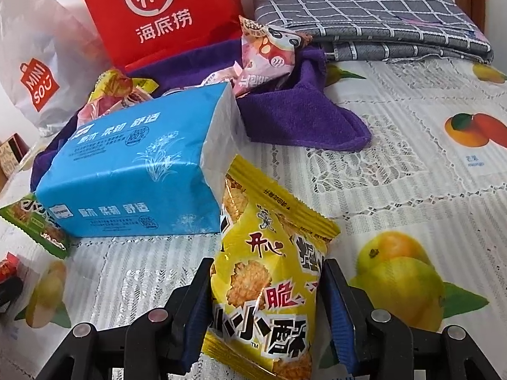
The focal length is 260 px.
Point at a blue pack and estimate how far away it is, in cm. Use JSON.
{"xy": [146, 170], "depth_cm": 12.2}
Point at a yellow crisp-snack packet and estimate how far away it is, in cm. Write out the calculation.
Location: (267, 264)
Endpoints: (212, 270), (316, 290)
Span in the image = √((316 - 212)² + (290 - 270)²) = 106 px
Physical span ≈ 4.0 cm
Distance = focal length × physical span / span in the image = 260 × 4.0 / 106 = 9.8 cm
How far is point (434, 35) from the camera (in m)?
0.238
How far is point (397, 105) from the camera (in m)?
0.210
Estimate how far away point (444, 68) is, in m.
0.251
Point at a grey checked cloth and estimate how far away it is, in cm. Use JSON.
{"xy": [363, 15], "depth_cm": 27.5}
